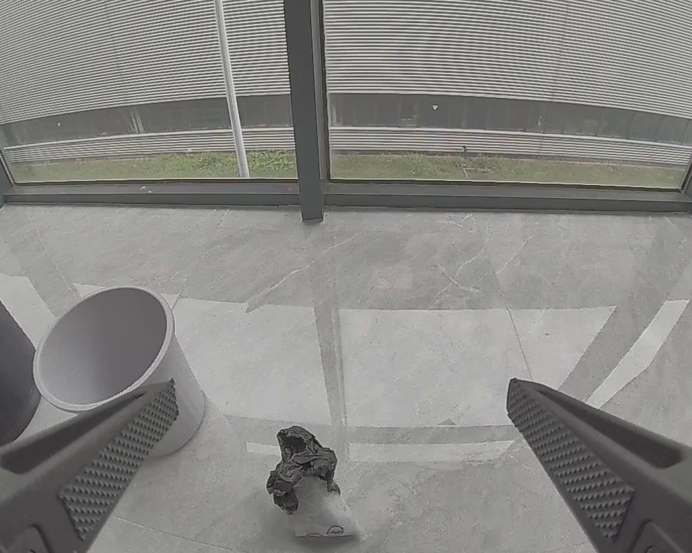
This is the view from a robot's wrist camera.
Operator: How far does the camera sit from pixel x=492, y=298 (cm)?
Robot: Roughly 82.3 centimeters.
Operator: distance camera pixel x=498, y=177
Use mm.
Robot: I'd estimate 1085 millimeters.
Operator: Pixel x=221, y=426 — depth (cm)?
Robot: The camera is 61.7 centimeters from pixel x=221, y=426.
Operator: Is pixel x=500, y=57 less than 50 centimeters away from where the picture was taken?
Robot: No
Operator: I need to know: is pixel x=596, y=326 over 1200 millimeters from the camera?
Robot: No
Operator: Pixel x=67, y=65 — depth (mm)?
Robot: The depth is 833 millimeters.
